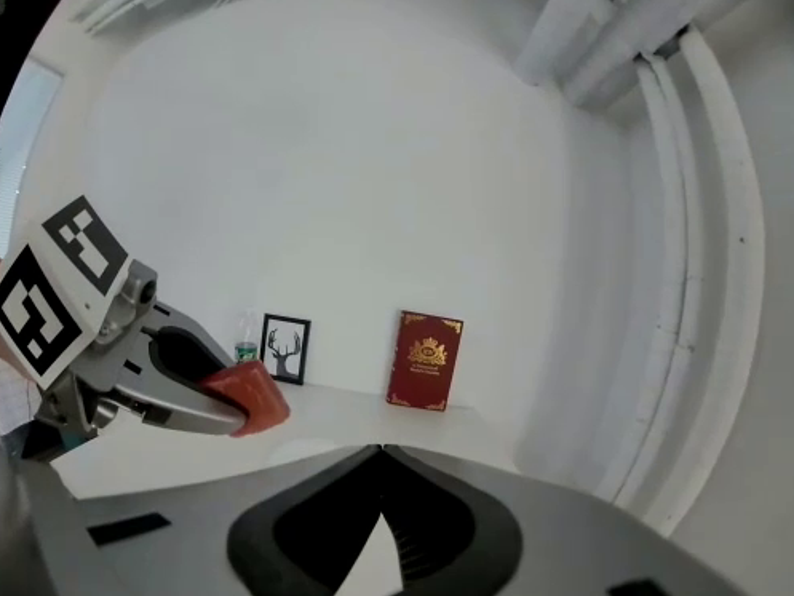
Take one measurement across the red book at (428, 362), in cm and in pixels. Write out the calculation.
True span ≈ 17.6 cm
Endpoints: (395, 356), (455, 367)
Span in pixels = √((455 - 395)² + (367 - 356)²) = 61 px
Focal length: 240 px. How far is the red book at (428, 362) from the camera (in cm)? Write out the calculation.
Distance from the camera = focal length × true span / span in pixels = 240 × 17.6 / 61 = 69.2 cm
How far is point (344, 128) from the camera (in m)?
0.637
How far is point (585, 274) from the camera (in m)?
0.679
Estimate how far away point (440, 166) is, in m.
0.650
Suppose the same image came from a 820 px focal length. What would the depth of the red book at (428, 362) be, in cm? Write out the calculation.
Distance from the camera = focal length × true span / span in pixels = 820 × 17.6 / 61 = 236.6 cm
